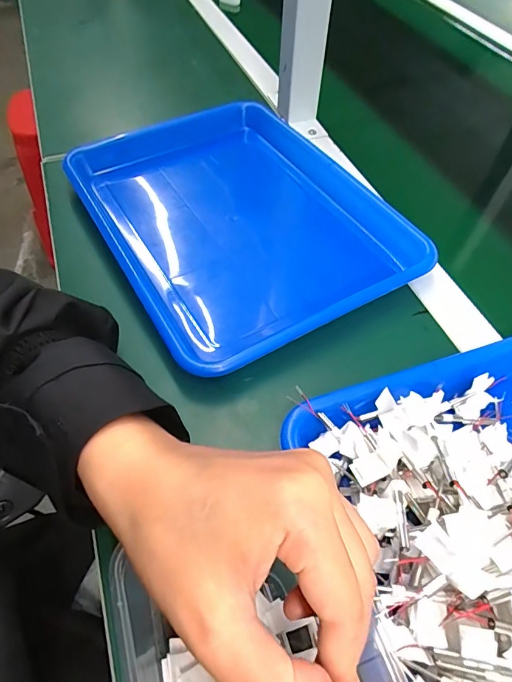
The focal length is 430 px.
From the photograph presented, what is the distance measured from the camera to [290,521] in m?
0.144

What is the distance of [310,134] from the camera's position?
21.19 inches

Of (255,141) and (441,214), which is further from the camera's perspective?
(441,214)

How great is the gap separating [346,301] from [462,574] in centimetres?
20.4

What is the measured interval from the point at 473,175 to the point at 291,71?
1.553 feet

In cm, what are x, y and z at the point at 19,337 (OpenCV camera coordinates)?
(-14.4, -0.2, 26.4)

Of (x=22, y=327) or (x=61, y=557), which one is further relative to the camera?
(x=61, y=557)

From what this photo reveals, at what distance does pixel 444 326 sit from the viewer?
40.4 cm

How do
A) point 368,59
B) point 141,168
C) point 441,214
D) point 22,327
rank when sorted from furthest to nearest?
1. point 441,214
2. point 368,59
3. point 141,168
4. point 22,327

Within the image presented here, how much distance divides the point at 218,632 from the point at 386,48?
0.692 m

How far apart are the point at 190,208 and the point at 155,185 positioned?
59 millimetres

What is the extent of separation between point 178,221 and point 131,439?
0.972ft

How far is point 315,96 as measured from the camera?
1.763 feet

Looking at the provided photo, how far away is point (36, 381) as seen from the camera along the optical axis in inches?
8.53

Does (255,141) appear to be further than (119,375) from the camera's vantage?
Yes

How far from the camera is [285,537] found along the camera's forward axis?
14.6 cm

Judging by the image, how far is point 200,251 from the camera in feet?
1.348

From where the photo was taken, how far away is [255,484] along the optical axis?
0.153 metres

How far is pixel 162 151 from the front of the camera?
0.502m

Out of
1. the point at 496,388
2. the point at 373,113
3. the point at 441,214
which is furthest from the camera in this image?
the point at 441,214

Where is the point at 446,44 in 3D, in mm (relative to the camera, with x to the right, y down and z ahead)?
(273, -426, 622)

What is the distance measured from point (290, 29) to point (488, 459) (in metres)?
0.496

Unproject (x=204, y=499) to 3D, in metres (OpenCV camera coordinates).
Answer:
(-0.019, 0.057, 0.156)
